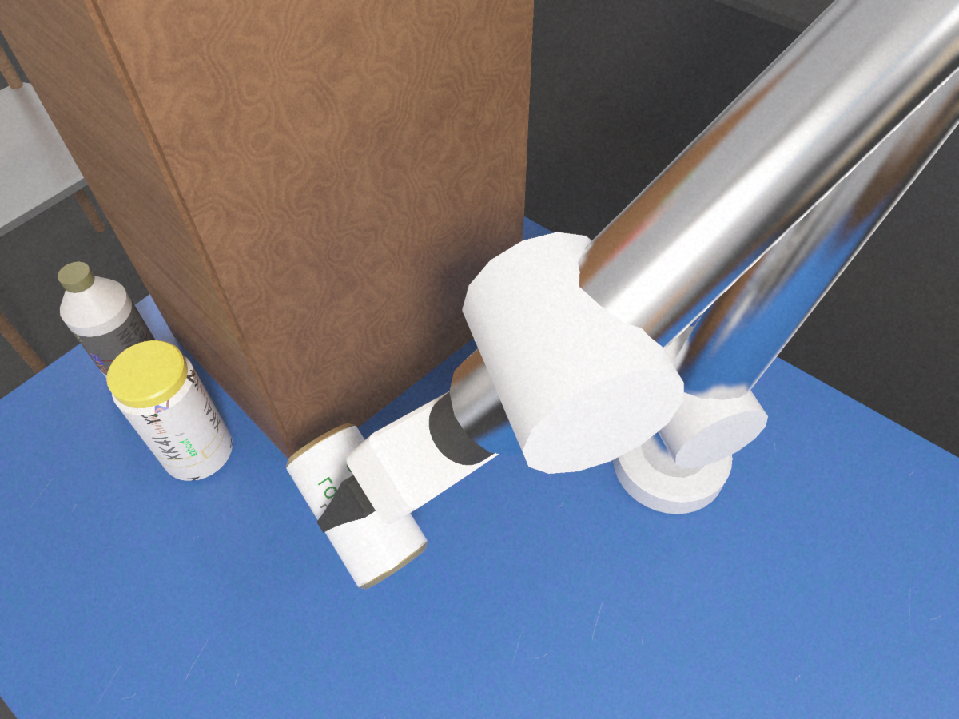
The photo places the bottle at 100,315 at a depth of seventy-six centimetres.
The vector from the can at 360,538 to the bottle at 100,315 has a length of thirty-nine centimetres.
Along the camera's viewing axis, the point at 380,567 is fifty-eight centimetres out.
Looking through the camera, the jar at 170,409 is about sixty-seven centimetres away.
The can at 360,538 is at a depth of fifty-eight centimetres.
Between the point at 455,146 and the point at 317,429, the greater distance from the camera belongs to the point at 317,429.
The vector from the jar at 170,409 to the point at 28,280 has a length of one hundred sixty-six centimetres.
